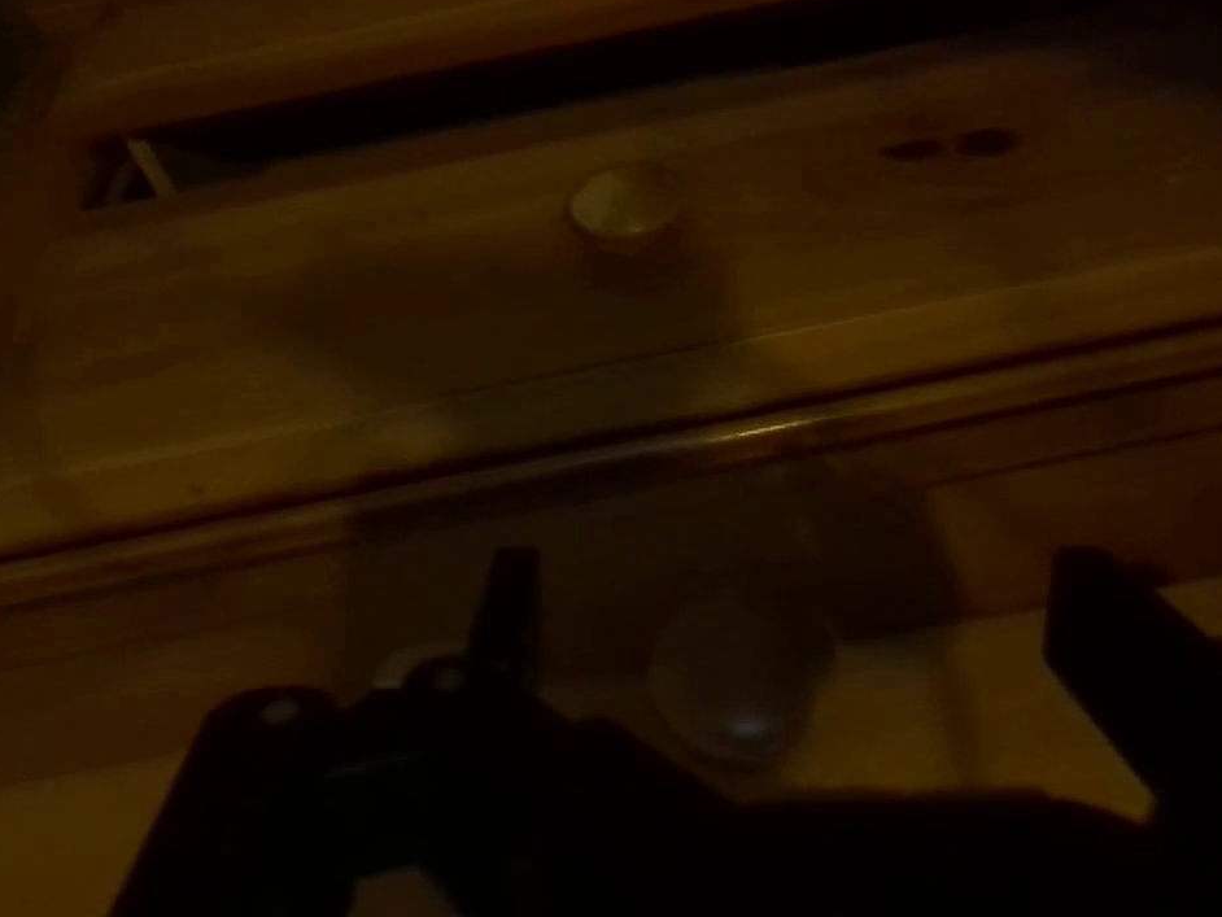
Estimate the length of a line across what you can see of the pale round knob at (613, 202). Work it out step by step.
Physical size: about 4.4 cm
Opposite edges: (570, 202), (682, 202)
Size in the image = 682 - 570 = 112 px
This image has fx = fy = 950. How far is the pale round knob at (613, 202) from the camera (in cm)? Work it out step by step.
Distance = focal length * physical size / size in the image = 950 * 4.4 / 112 = 37.3 cm
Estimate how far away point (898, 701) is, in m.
0.23
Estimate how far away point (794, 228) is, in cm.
35.9
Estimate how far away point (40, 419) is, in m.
0.35
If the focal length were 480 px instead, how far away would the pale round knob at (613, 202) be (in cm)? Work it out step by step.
Distance = focal length * physical size / size in the image = 480 * 4.4 / 112 = 18.9 cm
